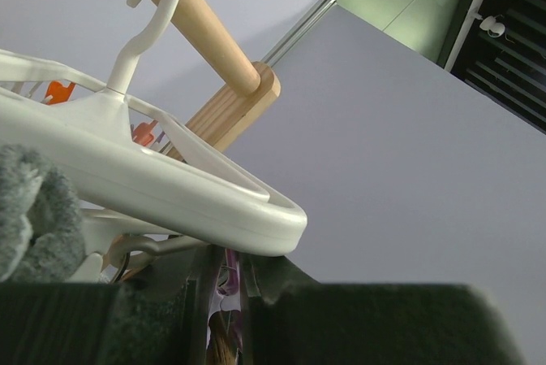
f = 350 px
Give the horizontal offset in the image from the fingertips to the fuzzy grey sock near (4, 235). left by 3.8 cm
